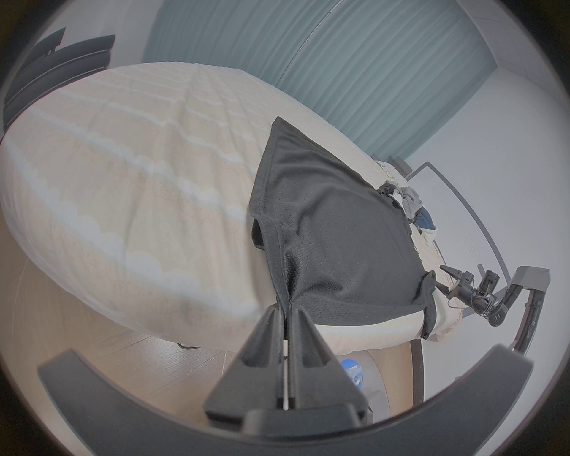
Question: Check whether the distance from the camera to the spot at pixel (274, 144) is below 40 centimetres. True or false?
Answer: true

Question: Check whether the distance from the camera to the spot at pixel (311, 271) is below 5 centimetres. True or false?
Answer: false

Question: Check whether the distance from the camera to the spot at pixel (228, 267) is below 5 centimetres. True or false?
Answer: false

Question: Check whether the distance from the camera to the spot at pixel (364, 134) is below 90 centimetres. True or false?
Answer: false

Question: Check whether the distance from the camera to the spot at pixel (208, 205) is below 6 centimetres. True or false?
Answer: false

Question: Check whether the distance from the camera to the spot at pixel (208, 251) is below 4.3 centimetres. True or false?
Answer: false

